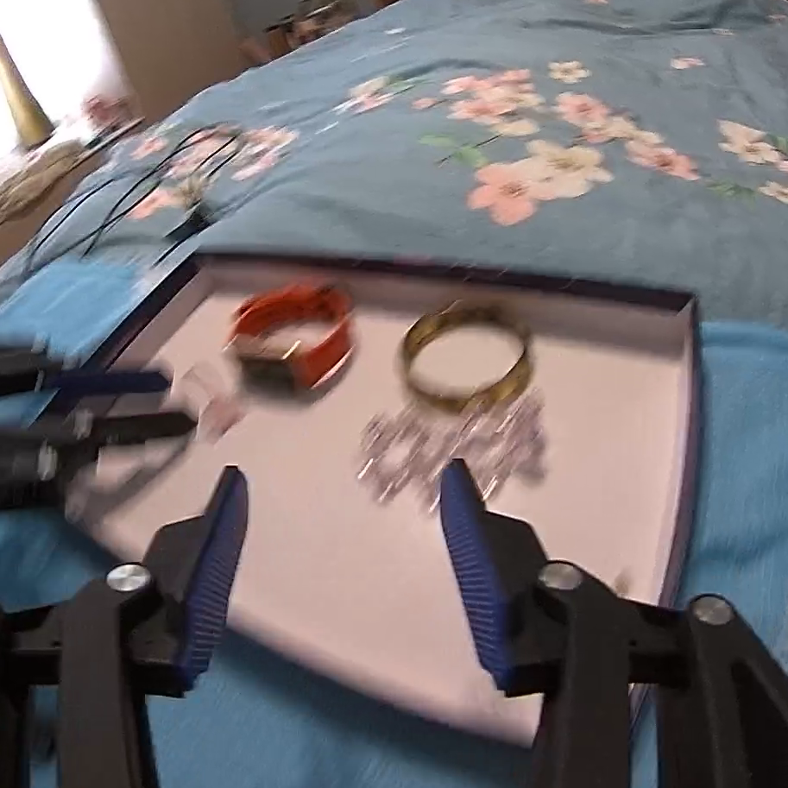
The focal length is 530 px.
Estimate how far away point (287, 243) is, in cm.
50.2
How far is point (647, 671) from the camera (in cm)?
6.2
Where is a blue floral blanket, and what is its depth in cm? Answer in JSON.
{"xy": [633, 115], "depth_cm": 58.0}
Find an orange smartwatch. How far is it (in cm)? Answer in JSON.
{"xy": [293, 368], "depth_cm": 24.9}
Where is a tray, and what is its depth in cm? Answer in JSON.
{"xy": [345, 582], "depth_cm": 18.2}
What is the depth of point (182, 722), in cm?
15.2
